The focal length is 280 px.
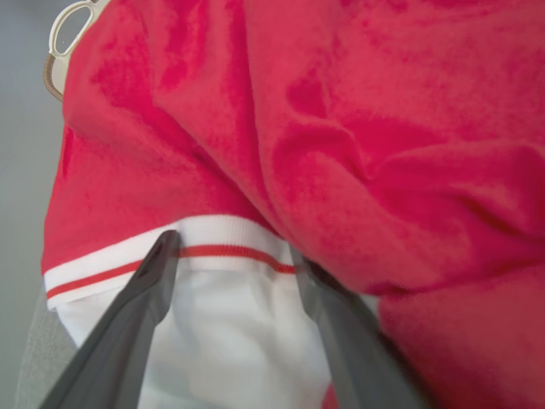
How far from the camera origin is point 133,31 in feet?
0.387

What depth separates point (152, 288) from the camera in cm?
7.1

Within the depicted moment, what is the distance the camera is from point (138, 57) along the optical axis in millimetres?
117

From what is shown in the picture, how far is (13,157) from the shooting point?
17.94 inches

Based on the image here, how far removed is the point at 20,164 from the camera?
45.0 centimetres

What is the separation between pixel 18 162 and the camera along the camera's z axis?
0.452 m

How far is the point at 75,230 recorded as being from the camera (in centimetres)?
11.4
